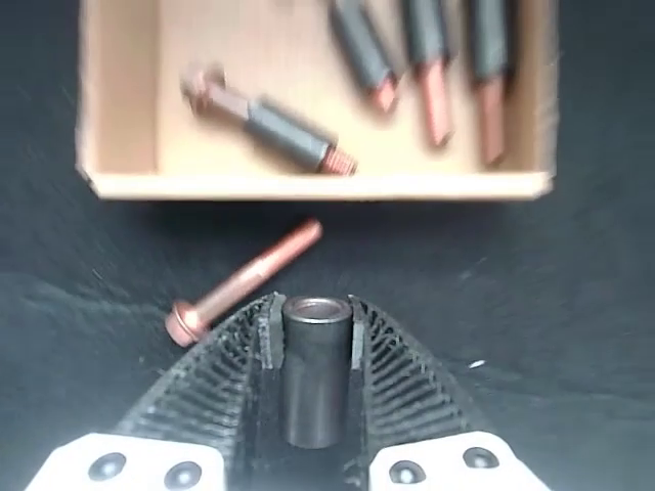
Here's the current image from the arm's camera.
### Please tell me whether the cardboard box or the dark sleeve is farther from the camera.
cardboard box

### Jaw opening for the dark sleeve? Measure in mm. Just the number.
18

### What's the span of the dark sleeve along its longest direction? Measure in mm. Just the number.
42

